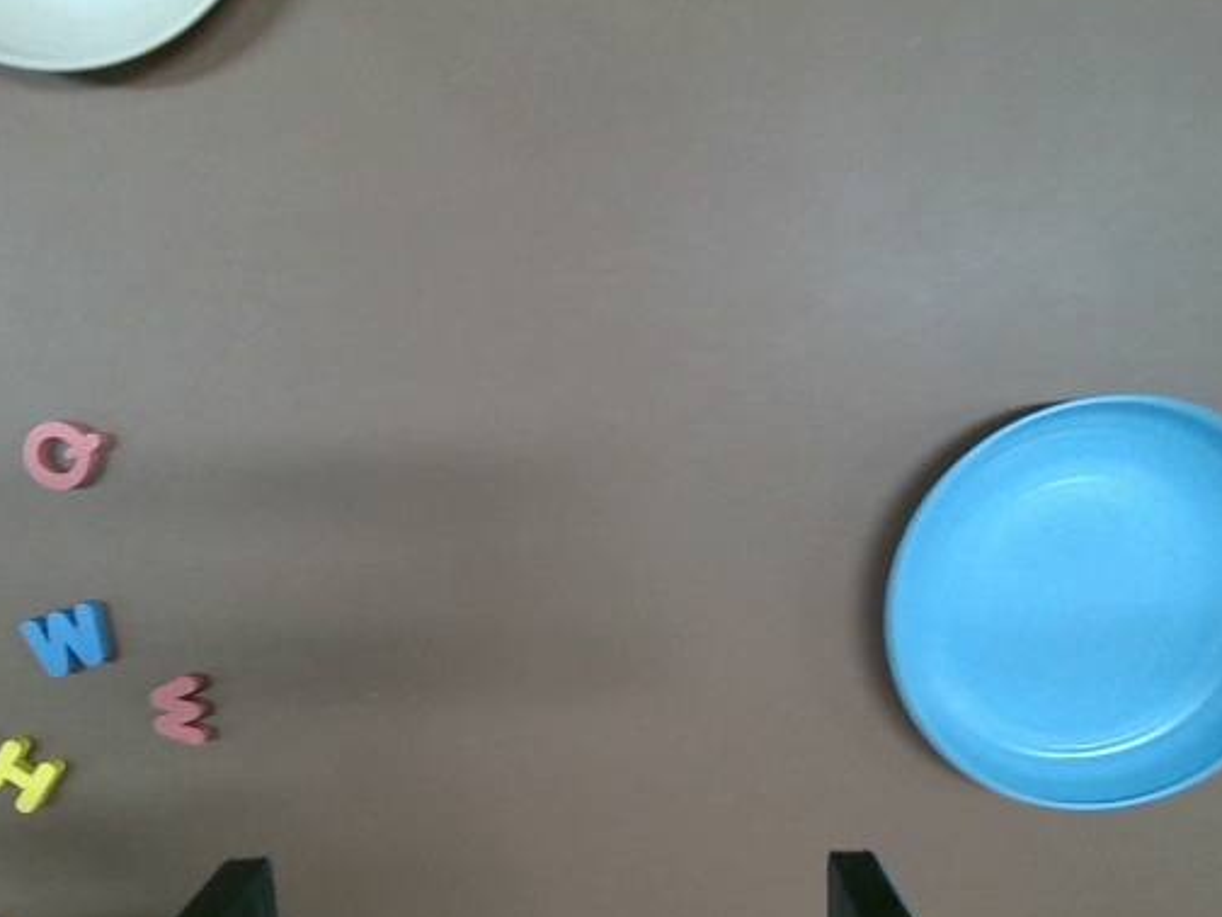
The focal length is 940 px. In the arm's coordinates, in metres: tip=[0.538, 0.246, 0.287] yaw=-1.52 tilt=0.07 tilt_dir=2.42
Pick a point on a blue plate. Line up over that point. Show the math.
Blue plate: at (1109, 588)
Going straight down, the gripper lands at: (615, 549)
Gap right in the picture: about 0.237 m
Gap up in the picture: about -0.021 m
Picture right, in the arm's axes = (cos(yaw), sin(yaw)) = (cos(-1.52), sin(-1.52)) = (0.051, -0.999)
Picture up, in the arm's axes = (-sin(yaw), cos(yaw)) = (0.999, 0.051)
Move = gap right * picture right + gap up * picture up = 0.237 * (0.051, -0.999) + (-0.021) * (0.999, 0.051) = (-0.009, -0.238) m
Target = tip + move = (0.538, 0.246) + (-0.009, -0.238) = (0.529, 0.008) m
Length of the move = sqrt((-0.009)^2 + (-0.238)^2) = 0.238 m
Already lined up (within 0.02 m)? 0.238 >= 0.02, so no
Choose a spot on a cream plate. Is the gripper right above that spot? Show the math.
Cream plate: at (54, 6)
Going straight down, the gripper lands at: (615, 549)
Gap right in the picture: about -0.244 m
Gap up in the picture: about 0.249 m
Picture right, in the arm's axes = (cos(yaw), sin(yaw)) = (cos(-1.52), sin(-1.52)) = (0.051, -0.999)
Picture up, in the arm's axes = (-sin(yaw), cos(yaw)) = (0.999, 0.051)
Move = gap right * picture right + gap up * picture up = -0.244 * (0.051, -0.999) + 0.249 * (0.999, 0.051) = (0.236, 0.256) m
Target = tip + move = (0.538, 0.246) + (0.236, 0.256) = (0.774, 0.502) m
Length of the move = sqrt(0.236^2 + 0.256^2) = 0.348 m
Lined up (within 0.02 m)? 0.348 >= 0.02, so no
